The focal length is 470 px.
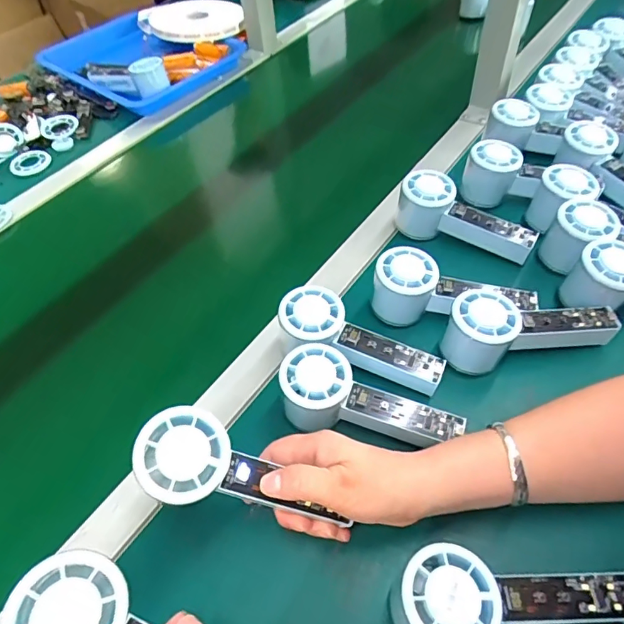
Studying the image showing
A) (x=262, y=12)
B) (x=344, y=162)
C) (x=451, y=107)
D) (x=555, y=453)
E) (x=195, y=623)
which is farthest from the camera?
(x=344, y=162)

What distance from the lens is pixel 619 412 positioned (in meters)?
0.327

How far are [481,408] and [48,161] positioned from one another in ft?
2.255

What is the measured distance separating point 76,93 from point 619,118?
824 mm

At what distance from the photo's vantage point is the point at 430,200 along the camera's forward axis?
0.496 meters

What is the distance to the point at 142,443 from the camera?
0.288 m

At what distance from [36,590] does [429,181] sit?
48.0cm

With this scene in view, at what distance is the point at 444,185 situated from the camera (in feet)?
1.680

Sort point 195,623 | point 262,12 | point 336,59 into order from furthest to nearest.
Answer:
point 336,59
point 262,12
point 195,623

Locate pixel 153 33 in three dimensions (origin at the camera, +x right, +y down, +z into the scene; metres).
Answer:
(-0.287, -0.504, 0.850)

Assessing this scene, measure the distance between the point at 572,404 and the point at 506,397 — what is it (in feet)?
0.276

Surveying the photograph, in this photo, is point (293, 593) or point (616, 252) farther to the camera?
point (616, 252)

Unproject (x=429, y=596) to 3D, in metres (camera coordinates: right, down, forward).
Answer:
(0.069, 0.166, 0.275)

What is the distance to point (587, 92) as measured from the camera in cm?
64.7

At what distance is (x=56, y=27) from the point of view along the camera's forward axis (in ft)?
7.095

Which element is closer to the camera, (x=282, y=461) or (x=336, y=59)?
(x=282, y=461)

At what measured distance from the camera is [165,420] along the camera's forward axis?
297 millimetres

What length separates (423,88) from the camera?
970 millimetres

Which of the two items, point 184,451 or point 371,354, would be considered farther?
point 371,354

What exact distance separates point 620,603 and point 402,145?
111.6 cm

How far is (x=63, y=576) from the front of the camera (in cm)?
24.9

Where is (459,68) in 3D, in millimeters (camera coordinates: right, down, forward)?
(286, -472, 909)

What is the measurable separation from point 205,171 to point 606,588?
161.2 cm
